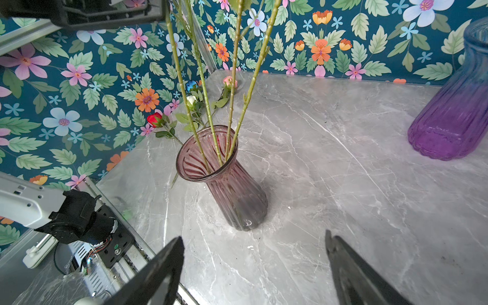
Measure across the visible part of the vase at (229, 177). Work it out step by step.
Actual size ≈ 21.6 cm
Edge pixels: (189, 138), (266, 214)
Size in pixels = √((266 − 189)² + (214 − 138)²) = 108 px
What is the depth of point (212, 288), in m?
0.33
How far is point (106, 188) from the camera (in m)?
0.60
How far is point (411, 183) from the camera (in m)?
0.35
